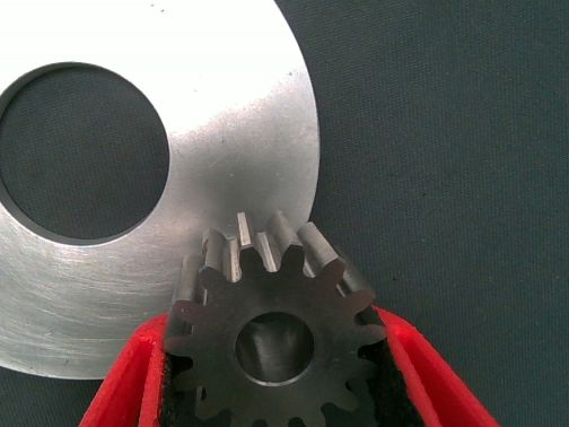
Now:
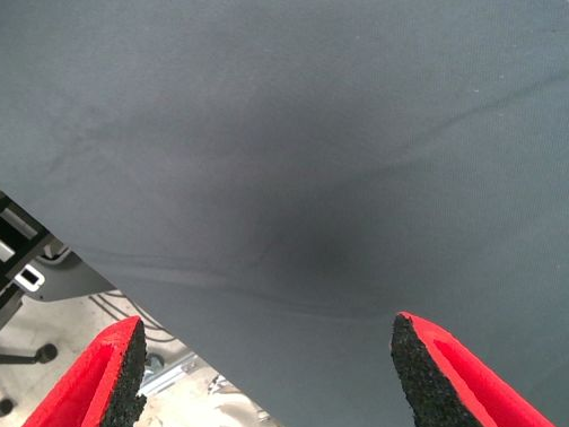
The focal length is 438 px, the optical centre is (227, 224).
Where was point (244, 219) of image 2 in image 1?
out of view
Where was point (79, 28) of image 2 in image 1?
out of view
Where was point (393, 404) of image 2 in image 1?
out of view
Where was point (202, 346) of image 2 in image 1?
out of view
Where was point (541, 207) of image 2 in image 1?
out of view
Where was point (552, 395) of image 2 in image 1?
out of view
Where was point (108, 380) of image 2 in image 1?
on the gripper
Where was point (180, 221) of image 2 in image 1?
out of view
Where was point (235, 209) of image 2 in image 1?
out of view
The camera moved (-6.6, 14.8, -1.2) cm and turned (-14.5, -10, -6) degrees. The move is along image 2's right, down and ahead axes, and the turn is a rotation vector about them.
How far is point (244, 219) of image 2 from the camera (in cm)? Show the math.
In image 1: out of view, so can't triangulate
Depth by eye ≈ 24.1 cm
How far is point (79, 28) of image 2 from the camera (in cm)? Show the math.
In image 1: out of view, so can't triangulate
Depth by eye ≈ 20.6 cm
